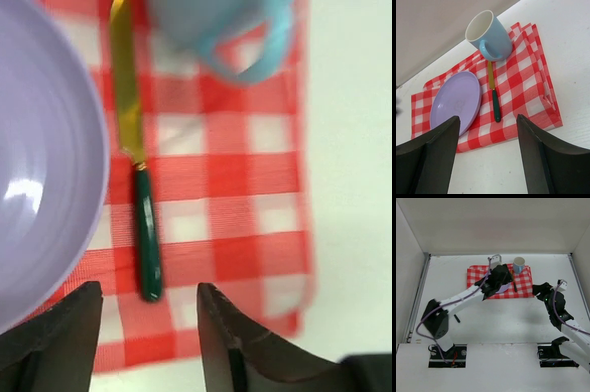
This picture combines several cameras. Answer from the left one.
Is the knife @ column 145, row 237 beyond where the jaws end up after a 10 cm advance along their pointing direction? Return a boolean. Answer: false
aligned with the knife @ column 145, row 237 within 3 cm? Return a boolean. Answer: false
